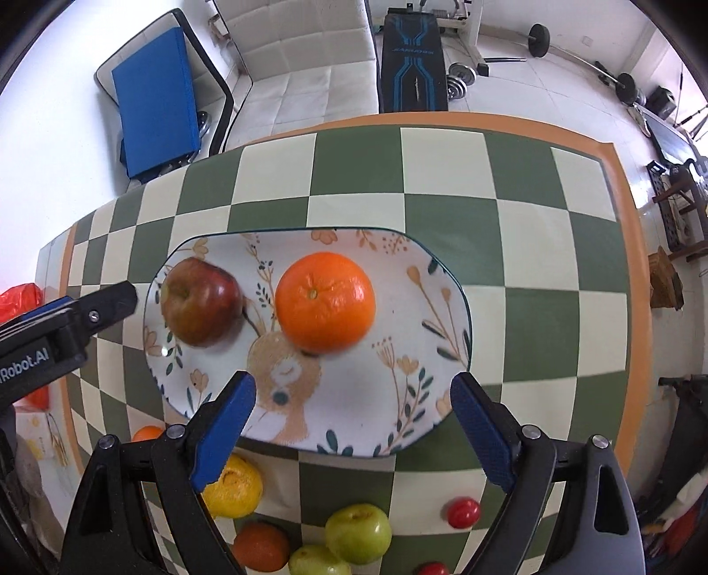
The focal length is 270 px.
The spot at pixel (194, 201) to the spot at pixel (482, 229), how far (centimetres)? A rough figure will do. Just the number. 28
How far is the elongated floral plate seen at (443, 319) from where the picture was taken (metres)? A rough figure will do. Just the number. 0.17
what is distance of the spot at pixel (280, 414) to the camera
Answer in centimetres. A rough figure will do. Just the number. 19
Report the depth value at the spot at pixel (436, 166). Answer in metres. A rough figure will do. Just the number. 0.20
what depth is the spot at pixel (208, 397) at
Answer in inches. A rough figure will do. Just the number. 8
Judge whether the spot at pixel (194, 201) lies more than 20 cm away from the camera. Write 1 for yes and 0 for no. 1
